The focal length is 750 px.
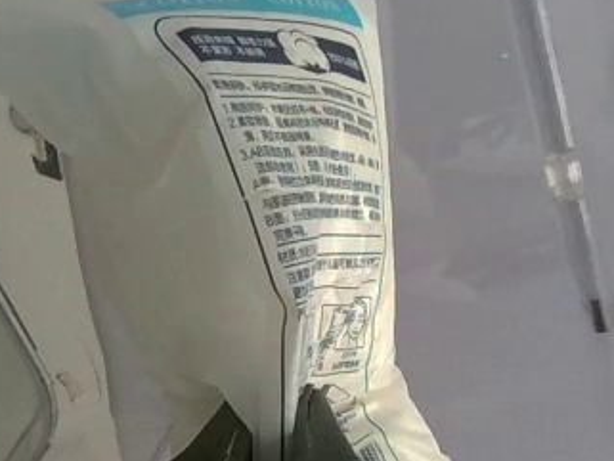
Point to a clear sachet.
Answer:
[289,176]

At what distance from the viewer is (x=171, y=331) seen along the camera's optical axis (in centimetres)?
13.8

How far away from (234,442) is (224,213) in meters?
0.039

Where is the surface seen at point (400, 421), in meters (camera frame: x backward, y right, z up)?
(-0.166, 0.021, -0.043)

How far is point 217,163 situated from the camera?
127mm

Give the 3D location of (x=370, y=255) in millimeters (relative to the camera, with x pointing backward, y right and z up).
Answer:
(-148, 12, -5)

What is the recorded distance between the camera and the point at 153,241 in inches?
5.39

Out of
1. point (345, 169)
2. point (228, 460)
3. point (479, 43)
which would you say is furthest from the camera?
point (479, 43)

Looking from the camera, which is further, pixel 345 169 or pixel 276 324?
pixel 345 169

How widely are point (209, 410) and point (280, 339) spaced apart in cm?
2.0

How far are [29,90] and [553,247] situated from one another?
0.279 meters

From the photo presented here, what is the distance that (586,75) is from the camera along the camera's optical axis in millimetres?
333

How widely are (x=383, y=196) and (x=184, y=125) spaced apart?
45 millimetres

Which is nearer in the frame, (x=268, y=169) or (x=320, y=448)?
(x=320, y=448)

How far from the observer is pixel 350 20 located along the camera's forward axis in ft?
0.531

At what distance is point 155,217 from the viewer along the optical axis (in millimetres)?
136

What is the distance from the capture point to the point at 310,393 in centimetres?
13.2

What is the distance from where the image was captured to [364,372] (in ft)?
0.505
